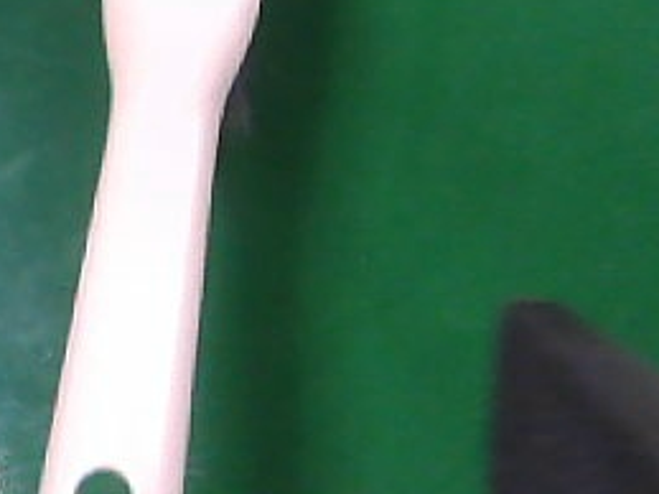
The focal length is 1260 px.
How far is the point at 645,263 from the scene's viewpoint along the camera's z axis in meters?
0.327

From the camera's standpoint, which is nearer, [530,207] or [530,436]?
[530,436]

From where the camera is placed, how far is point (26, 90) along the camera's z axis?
323mm

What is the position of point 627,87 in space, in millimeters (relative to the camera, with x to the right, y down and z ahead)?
(76, -42, 339)

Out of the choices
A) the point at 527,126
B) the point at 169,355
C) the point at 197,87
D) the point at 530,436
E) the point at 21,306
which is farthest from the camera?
the point at 527,126

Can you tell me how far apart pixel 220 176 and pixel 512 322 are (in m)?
0.204

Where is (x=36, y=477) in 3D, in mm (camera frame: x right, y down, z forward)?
(-69, 54, 299)

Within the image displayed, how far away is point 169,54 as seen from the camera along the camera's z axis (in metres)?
0.266

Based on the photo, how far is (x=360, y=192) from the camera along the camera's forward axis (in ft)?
1.064

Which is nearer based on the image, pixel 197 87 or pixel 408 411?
pixel 197 87

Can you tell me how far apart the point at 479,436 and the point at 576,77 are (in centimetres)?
9.7

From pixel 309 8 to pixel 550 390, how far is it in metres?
0.239

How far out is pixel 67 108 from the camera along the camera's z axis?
32.3 cm

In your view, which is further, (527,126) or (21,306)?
(527,126)

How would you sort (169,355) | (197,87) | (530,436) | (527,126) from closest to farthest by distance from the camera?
(530,436), (169,355), (197,87), (527,126)

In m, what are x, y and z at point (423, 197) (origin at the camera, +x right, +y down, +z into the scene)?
(0.024, -0.013, 0.326)

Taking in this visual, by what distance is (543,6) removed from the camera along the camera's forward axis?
1.125ft

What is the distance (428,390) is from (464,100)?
75mm

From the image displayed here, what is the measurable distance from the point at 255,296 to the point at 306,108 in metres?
0.052

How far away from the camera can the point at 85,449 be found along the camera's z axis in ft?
0.713

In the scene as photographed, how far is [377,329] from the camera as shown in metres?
0.316

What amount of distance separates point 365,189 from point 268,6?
5.7cm

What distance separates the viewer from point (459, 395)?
1.030ft
